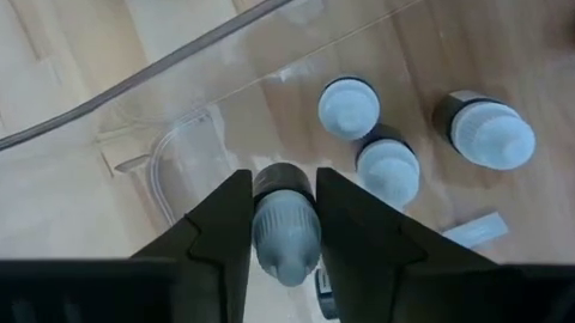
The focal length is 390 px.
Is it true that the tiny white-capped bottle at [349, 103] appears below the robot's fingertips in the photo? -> No
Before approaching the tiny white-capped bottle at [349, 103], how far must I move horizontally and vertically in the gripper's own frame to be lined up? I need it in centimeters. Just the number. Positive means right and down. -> [1.7, -2.3]
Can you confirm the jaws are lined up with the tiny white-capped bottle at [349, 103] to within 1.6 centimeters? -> No
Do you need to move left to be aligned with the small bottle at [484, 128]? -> No
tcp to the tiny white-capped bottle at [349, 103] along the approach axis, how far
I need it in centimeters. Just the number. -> 0.8
